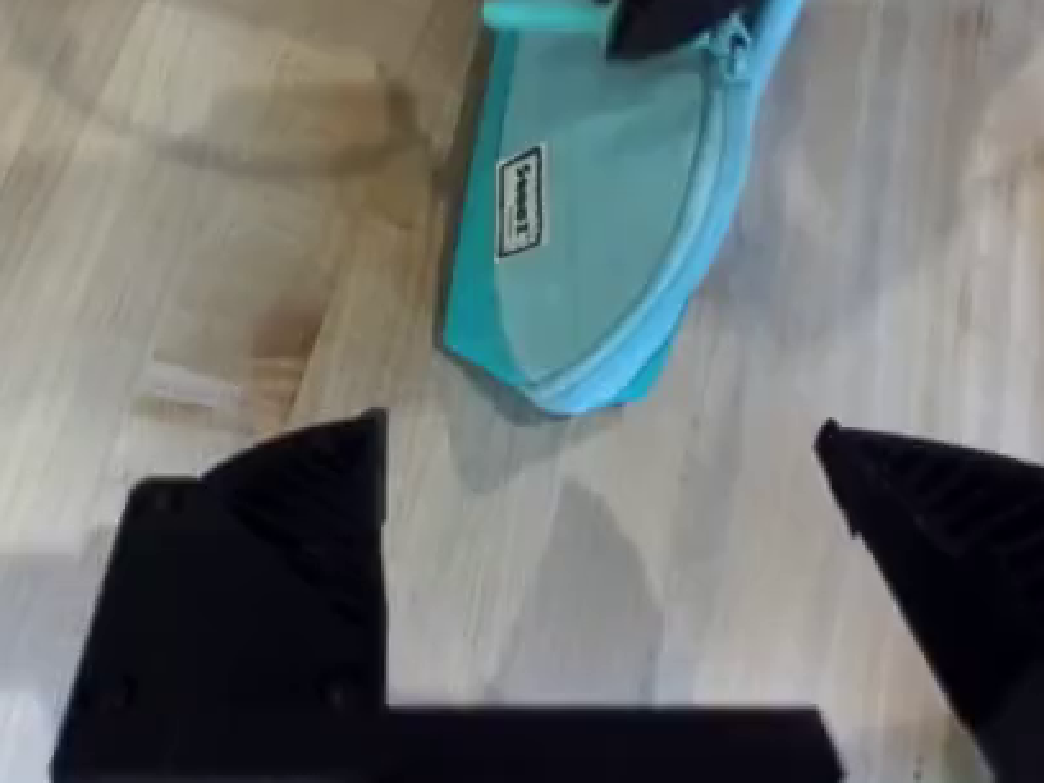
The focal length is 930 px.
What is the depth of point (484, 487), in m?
0.305
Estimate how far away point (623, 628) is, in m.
0.308
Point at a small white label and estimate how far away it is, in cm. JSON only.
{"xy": [523, 221], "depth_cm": 28.5}
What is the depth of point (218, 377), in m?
0.289
